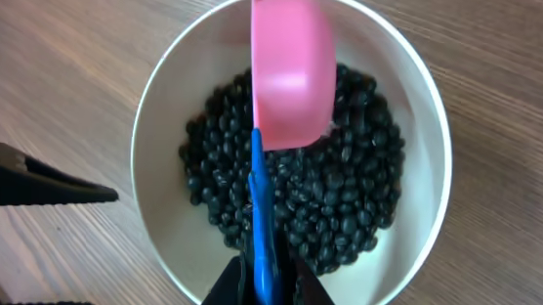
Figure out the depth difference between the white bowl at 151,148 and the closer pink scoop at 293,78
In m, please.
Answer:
~0.066 metres
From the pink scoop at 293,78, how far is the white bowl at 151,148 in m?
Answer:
~0.110 metres
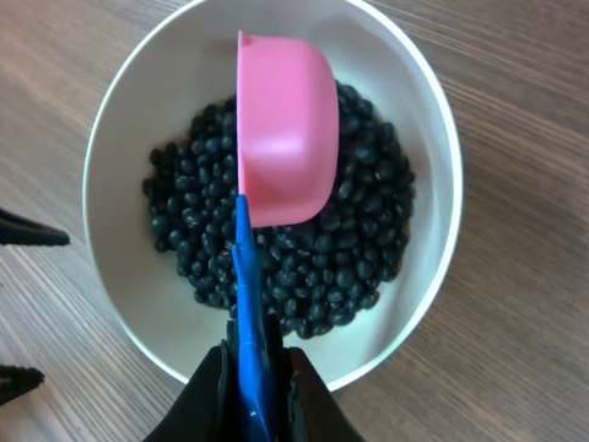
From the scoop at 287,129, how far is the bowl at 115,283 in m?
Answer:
~0.120 metres
